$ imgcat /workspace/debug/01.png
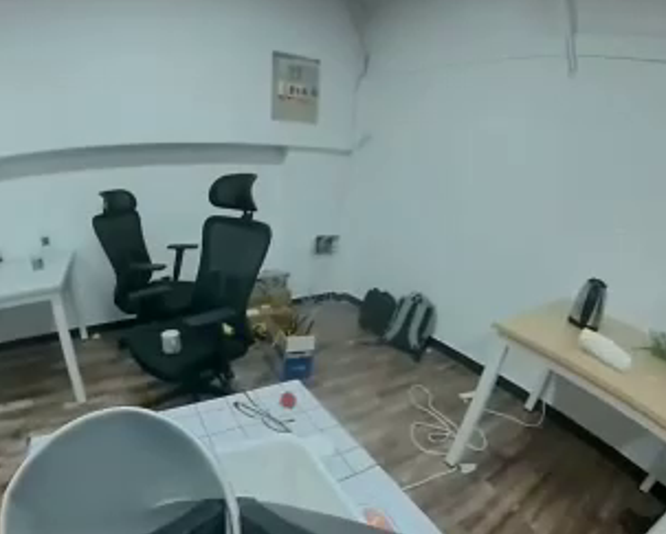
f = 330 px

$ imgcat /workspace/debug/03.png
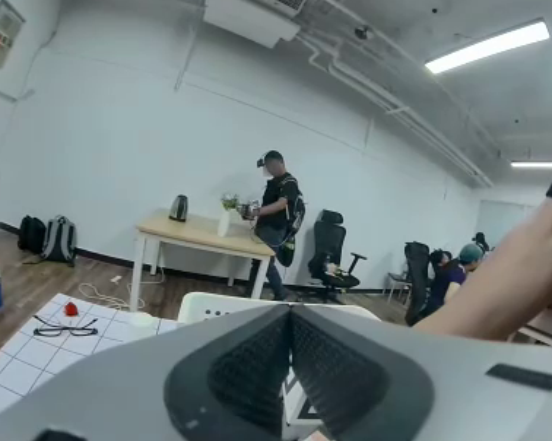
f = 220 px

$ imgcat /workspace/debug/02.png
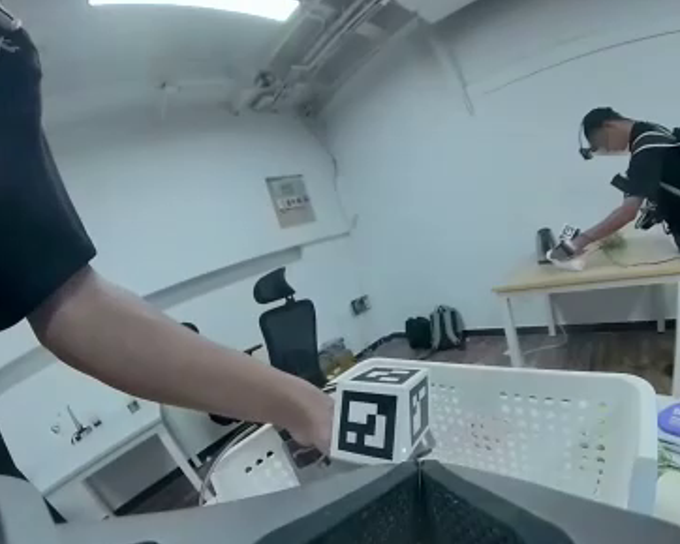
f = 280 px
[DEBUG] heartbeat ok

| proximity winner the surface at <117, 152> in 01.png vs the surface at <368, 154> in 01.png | The surface at <117, 152> in 01.png |
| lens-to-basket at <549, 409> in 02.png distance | 0.2 metres |
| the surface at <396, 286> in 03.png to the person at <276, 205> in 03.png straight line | 3.0 metres |
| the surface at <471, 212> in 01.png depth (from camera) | 2.4 metres |
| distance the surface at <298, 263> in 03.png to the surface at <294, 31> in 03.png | 2.7 metres |
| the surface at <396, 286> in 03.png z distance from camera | 3.5 metres |
